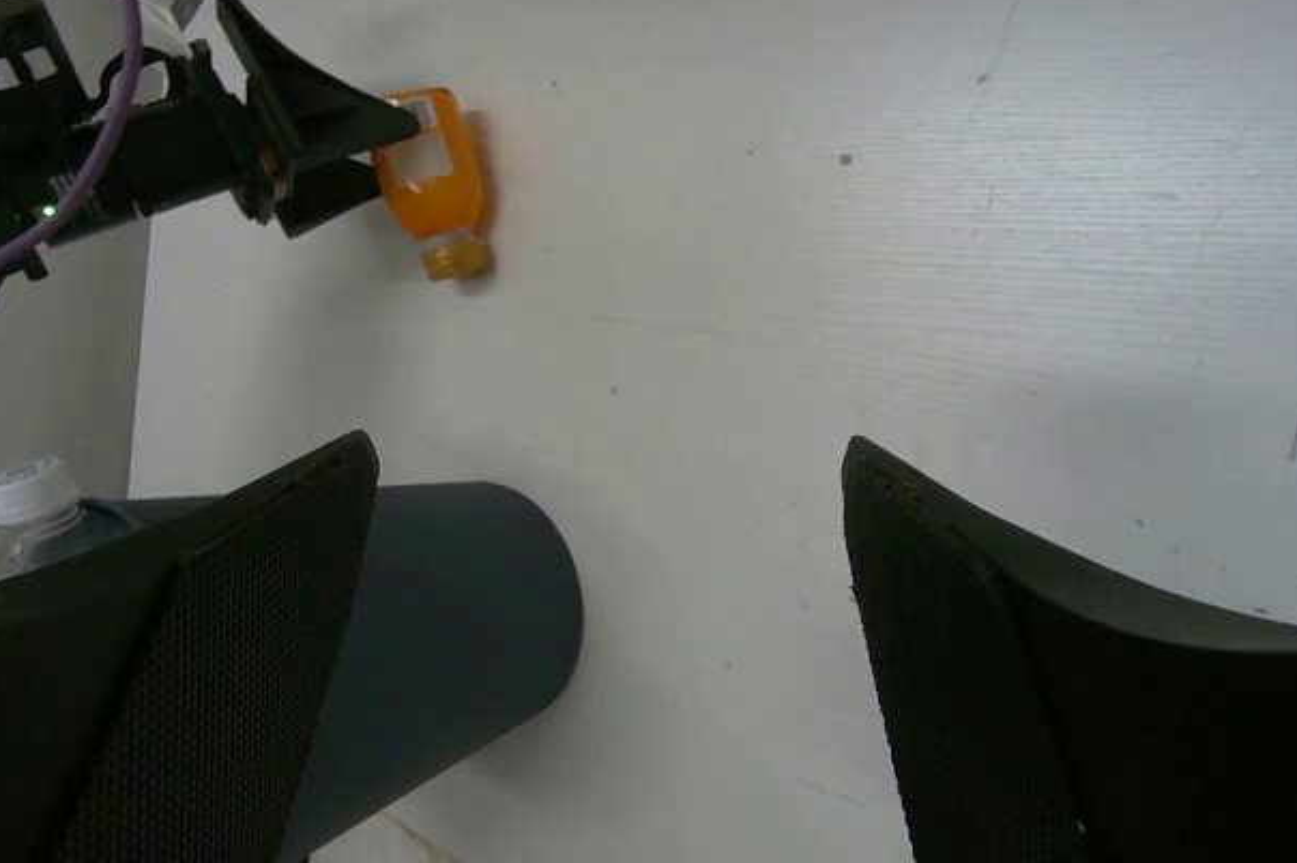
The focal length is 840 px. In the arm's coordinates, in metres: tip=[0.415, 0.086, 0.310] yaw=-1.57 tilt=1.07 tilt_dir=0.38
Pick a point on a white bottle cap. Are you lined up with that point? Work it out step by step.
White bottle cap: at (28, 492)
Going straight down, the gripper lands at: (980, 432)
Offset right in the image ≈ -0.310 m
Offset up in the image ≈ -0.029 m
Image right, in the arm's axes = (cos(yaw), sin(yaw)) = (cos(-1.57), sin(-1.57)) = (0.001, -1.000)
Image up, in the arm's axes = (-sin(yaw), cos(yaw)) = (1.000, 0.001)
Move = offset right · image right + offset up · image up = -0.310 · (0.001, -1.000) + (-0.029) · (1.000, 0.001) = (-0.029, 0.310) m
Target = tip + move = (0.415, 0.086) + (-0.029, 0.310) = (0.386, 0.396) m
Distance to move = √((-0.029)² + 0.310²) = 0.311 m
Lined up (within 0.02 m)? 0.311 ≥ 0.02, so no
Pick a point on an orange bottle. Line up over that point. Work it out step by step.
Orange bottle: at (430, 174)
Going straight down, the gripper lands at: (980, 432)
Offset right in the image ≈ -0.317 m
Offset up in the image ≈ 0.156 m
Image right, in the arm's axes = (cos(yaw), sin(yaw)) = (cos(-1.57), sin(-1.57)) = (0.001, -1.000)
Image up, in the arm's axes = (-sin(yaw), cos(yaw)) = (1.000, 0.001)
Move = offset right · image right + offset up · image up = -0.317 · (0.001, -1.000) + 0.156 · (1.000, 0.001) = (0.156, 0.317) m
Target = tip + move = (0.415, 0.086) + (0.156, 0.317) = (0.571, 0.403) m
Distance to move = √(0.156² + 0.317²) = 0.353 m
Lined up before the move (within 0.02 m)? 0.353 ≥ 0.02, so no
